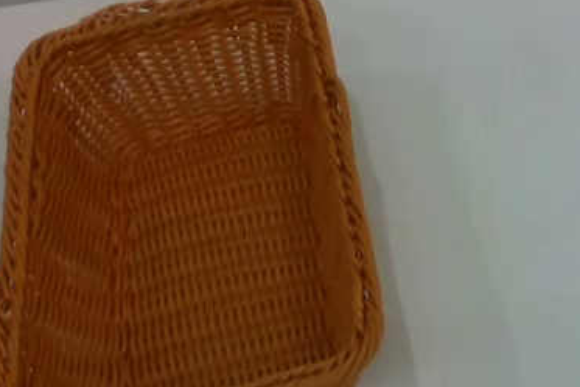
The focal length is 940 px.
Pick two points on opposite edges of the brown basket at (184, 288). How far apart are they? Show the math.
True size ≈ 19.3 cm
Edge pixels: (2, 246), (359, 194)
Size in the image = √((359 - 2)² + (246 - 194)²) = 361 px
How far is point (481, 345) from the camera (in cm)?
54.7
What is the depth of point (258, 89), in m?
0.64
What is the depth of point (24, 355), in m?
0.49
